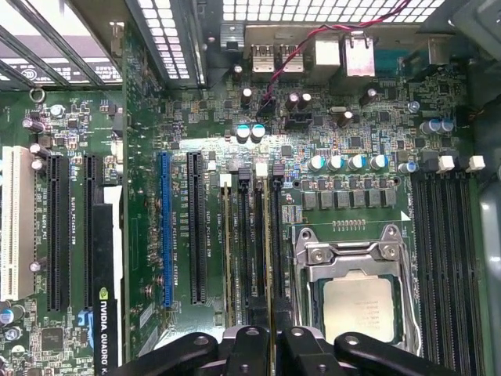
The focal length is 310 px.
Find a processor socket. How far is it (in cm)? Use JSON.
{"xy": [355, 294], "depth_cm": 18.7}
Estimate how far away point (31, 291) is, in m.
0.177
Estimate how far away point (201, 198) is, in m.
0.189
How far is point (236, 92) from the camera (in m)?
0.199
